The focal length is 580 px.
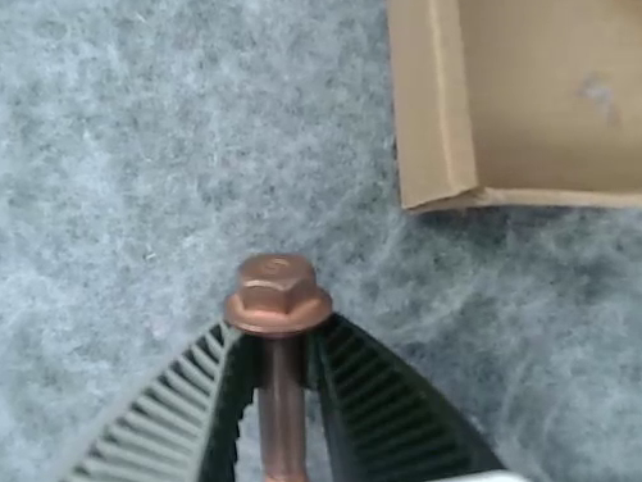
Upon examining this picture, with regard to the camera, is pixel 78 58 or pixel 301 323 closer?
pixel 301 323

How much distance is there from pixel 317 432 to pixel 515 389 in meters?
0.053

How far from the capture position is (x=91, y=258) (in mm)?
140

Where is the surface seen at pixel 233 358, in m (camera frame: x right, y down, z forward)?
(-0.016, 0.022, 0.106)

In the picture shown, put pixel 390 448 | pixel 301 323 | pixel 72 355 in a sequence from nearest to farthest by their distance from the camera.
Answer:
1. pixel 390 448
2. pixel 301 323
3. pixel 72 355

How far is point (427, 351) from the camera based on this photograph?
147mm

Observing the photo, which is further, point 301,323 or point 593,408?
point 593,408

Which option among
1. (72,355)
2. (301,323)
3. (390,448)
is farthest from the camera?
(72,355)

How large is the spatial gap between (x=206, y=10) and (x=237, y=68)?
0.017m

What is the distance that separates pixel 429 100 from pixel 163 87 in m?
0.068

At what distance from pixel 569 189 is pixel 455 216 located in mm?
32

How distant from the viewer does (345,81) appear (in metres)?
0.149

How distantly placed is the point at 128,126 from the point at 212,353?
0.065m

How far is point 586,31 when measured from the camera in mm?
157

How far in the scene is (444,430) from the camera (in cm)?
8.9

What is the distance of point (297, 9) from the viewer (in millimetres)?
149

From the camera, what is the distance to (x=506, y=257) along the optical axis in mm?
150

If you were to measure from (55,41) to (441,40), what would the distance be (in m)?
0.093

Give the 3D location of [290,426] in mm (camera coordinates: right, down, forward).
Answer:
(-6, 39, 121)

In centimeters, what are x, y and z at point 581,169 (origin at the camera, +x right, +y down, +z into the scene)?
(6.9, -1.9, 15.4)

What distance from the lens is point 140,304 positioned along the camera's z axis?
0.462 ft

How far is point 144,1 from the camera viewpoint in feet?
0.481
